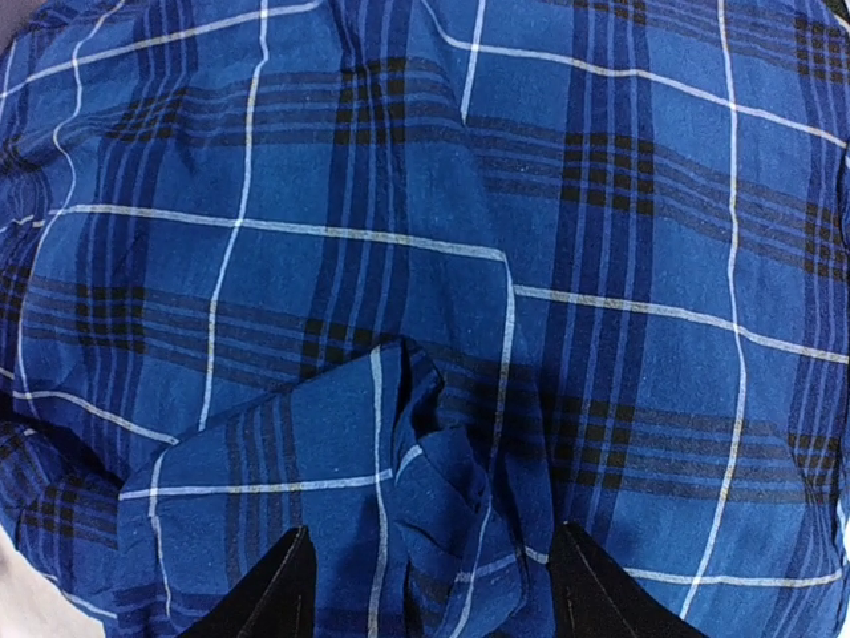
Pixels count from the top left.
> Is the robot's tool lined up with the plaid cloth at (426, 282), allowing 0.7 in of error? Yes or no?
no
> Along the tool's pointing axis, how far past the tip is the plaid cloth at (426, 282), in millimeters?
About 95 mm, forward only.
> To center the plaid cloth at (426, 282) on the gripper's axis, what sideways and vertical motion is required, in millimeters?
Shift 1 mm to the left and 29 mm up.
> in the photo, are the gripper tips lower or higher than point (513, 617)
In the photo, the gripper tips appear higher than point (513, 617).
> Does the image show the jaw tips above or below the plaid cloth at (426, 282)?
The jaw tips appear below the plaid cloth at (426, 282) in the image.
